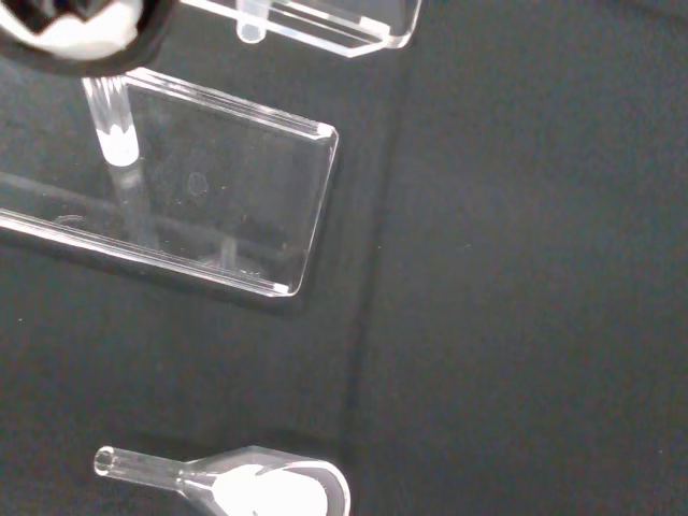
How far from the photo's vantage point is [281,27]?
154 mm

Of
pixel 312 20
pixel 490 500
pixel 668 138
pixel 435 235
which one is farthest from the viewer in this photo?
pixel 668 138

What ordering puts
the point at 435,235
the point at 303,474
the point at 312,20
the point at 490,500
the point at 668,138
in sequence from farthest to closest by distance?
the point at 668,138, the point at 435,235, the point at 490,500, the point at 303,474, the point at 312,20

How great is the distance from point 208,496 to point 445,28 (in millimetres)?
289

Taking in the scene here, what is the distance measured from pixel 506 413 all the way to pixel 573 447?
37mm

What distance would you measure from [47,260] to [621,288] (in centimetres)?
29.3

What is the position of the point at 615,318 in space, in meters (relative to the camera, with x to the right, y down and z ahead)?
(0.144, 0.032, 0.355)

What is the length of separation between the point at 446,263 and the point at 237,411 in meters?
0.130

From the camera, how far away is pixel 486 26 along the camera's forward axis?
40.2 centimetres

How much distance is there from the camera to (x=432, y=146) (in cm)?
36.6

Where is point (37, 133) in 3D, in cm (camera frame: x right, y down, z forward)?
(-14.9, -6.0, 31.8)

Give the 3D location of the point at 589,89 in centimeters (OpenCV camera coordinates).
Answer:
(14.7, -10.3, 40.3)

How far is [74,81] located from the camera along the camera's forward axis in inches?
13.05

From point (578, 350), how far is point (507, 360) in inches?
1.60

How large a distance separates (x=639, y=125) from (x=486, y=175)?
111 millimetres

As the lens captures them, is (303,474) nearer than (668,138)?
Yes

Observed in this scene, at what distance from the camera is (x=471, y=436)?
317 millimetres

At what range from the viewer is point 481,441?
0.317 meters

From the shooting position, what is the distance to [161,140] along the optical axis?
0.331 meters

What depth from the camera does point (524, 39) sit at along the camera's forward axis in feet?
1.328

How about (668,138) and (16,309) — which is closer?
(16,309)

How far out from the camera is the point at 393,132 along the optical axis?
363 millimetres

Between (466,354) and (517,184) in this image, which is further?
(517,184)
